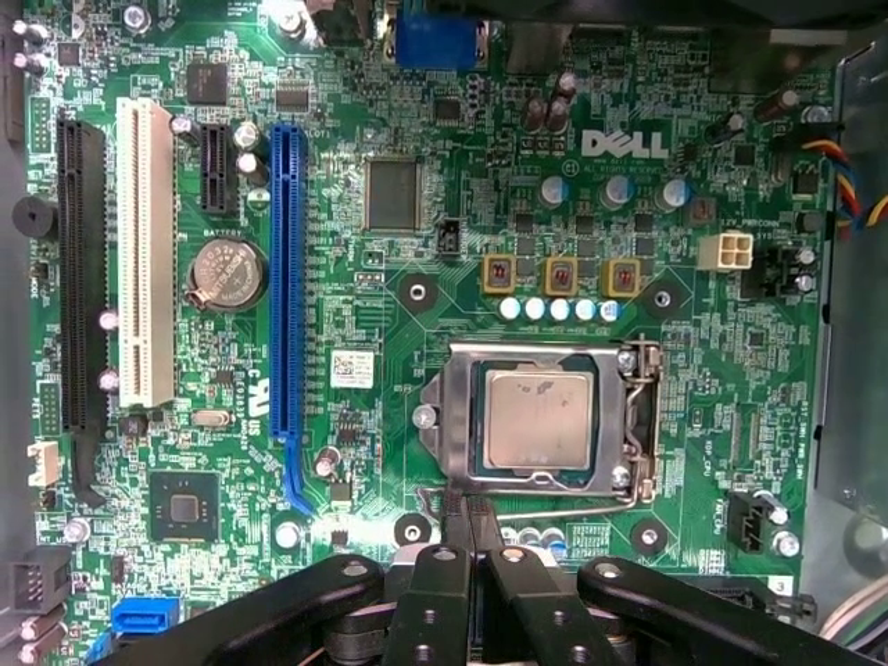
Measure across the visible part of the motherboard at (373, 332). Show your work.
Actual size ≈ 24.5 cm
Endpoints: (32, 332), (820, 332)
Size in pixels = 820 - 32 = 788 px
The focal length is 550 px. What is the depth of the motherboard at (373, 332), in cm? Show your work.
Depth = focal length * actual size / size in pixels = 550 * 24.5 / 788 = 17.1 cm
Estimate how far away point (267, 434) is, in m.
0.172
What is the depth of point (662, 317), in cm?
17.0
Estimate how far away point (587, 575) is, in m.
0.106
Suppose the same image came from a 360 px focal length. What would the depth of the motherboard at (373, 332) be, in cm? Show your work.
Depth = focal length * actual size / size in pixels = 360 * 24.5 / 788 = 11.2 cm
